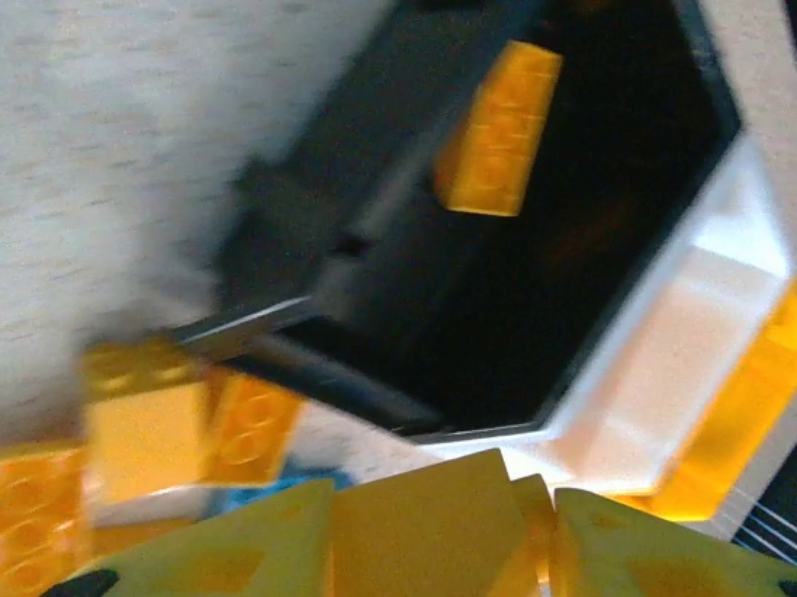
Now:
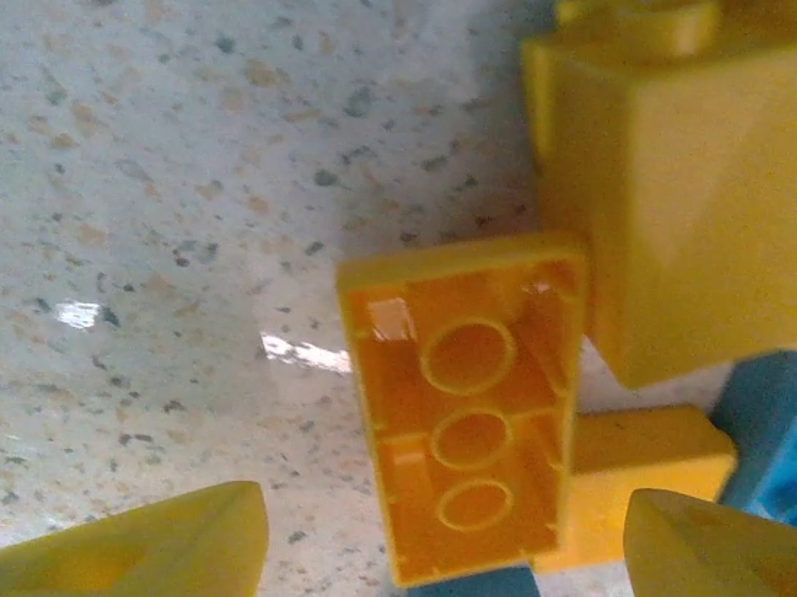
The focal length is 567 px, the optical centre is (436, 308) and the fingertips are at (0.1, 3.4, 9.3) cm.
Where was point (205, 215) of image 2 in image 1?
out of view
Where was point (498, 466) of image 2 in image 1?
[42, 553]
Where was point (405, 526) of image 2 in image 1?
out of view
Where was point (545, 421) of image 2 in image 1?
[70, 527]
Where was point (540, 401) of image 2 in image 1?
[66, 517]
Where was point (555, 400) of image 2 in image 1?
[73, 516]
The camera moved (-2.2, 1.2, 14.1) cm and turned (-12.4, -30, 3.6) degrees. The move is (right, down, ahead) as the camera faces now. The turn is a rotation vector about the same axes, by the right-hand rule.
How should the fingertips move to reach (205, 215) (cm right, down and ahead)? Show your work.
Match in image 1: out of view, so can't triangulate
Estimated depth ≈ 8.1 cm
Right of the camera = (x - centre x) × depth / focal length = (205 - 436) × 8.1 / 567 = -3.3 cm
Down from the camera = (y - centre y) × depth / focal length = (215 - 308) × 8.1 / 567 = -1.3 cm
From the fingertips = (right, down, depth) - fingertips = (-3.3, -1.3, 8.1) - (0.1, 3.4, 9.3) = (-3.4, -4.7, -1.2) cm
Would the fingertips close on that exact spot? no
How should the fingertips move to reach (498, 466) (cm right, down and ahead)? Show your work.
Match in image 1: (42, 553)
Lens distortion: small
Corrected for the turn = (42, 553) rotated by (12.4, 30, -3.6) degrees = (408, 399)
Disparity in x = 408 - 498 = -90 px
Pixels from centre = 408 - 436 = -28 px
Depth = (focal length × move right - pixels from centre × move ahead) / disparity = (567 × (-2.2) - (-28) × 14.1) / (-90) = (-1247.4 - (-394.8)) / (-90) = -852.6 / (-90) = 9.5 cm
Right of the camera = (x - centre x) × depth / focal length = (498 - 436) × 9.5 / 567 = 1.0 cm
Down from the camera = (y - centre y) × depth / focal length = (466 - 308) × 9.5 / 567 = 2.6 cm
From the fingertips = (right, down, depth) - fingertips = (1.0, 2.6, 9.5) - (0.1, 3.4, 9.3) = (0.9, -0.8, 0.2) cm
Would the fingertips close on that exact spot? maybe
